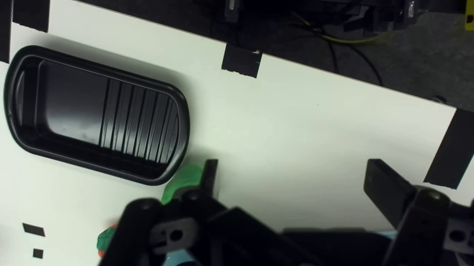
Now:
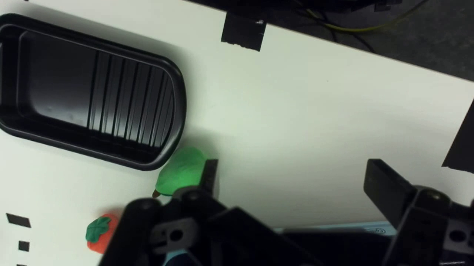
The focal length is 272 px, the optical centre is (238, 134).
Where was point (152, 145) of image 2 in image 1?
[158, 162]
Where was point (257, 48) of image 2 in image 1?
[254, 76]
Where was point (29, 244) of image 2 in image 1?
[43, 252]
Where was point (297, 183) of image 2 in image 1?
[291, 196]
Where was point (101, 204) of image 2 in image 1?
[111, 216]
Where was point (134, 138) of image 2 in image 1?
[141, 155]
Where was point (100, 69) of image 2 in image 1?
[111, 93]
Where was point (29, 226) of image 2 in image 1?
[43, 235]
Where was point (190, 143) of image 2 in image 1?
[193, 161]
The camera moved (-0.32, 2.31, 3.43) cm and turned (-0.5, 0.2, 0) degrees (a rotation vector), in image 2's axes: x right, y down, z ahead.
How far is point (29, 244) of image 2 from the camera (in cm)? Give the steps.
Same point in image 1: (43, 252)
Lens distortion: small
Corrected for the turn = (43, 252) rotated by (0.5, -0.2, 0) degrees = (42, 249)
Disparity in x = 42 − 29 = 13 px
Pixels from centre = 42 − 238 = -196 px
Depth = (focal length × move right − pixels from centre × move ahead) ÷ disparity = (272 × (-0.32) − (-196) × 3.43) ÷ 13 = (-87.04 − (-672.28)) ÷ 13 = 585.24 ÷ 13 = 45.0 cm
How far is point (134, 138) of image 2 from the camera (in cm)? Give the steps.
Same point in image 1: (141, 155)
Lens distortion: small
Corrected for the turn = (141, 155) rotated by (0.5, -0.2, 0) degrees = (140, 153)
Disparity in y = 153 − 138 = 15 px
Pixels from centre = 153 − 134 = 19 px
Depth = (focal length × move down − pixels from centre × move ahead) ÷ disparity = (272 × 2.31 − 19 × 3.43) ÷ 15 = (628.32 − 65.17) ÷ 15 = 563.15 ÷ 15 = 37.5 cm
